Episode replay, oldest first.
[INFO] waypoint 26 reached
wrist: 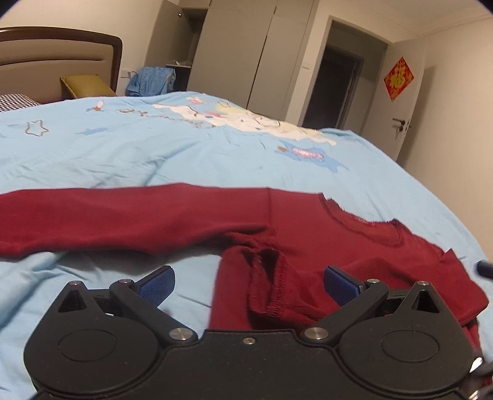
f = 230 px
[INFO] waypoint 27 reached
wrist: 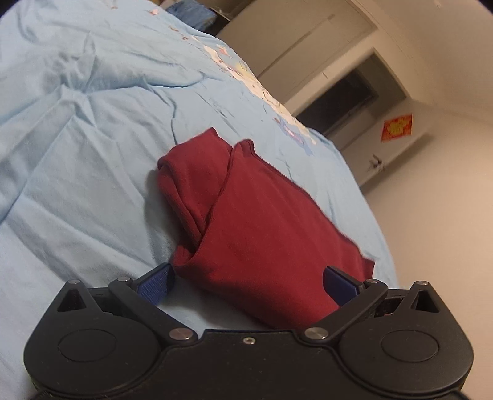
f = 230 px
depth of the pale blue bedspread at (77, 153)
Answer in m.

Roughly 0.122 m.

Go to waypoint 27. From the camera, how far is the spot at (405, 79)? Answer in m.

Depth: 2.219 m.

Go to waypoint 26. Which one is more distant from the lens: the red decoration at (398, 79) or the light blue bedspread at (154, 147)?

The red decoration, it's more distant.

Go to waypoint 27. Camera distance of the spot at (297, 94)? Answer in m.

The depth is 2.635 m.

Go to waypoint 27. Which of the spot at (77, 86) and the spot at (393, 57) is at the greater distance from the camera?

The more distant is the spot at (393, 57).

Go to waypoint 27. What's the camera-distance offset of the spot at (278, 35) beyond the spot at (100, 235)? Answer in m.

Roughly 2.131 m farther from the camera.

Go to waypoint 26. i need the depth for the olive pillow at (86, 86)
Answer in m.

1.106 m.

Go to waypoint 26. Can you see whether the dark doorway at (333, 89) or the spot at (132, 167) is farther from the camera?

The dark doorway at (333, 89) sits farther back.

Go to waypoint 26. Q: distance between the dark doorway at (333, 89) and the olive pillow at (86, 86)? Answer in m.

About 3.944 m.

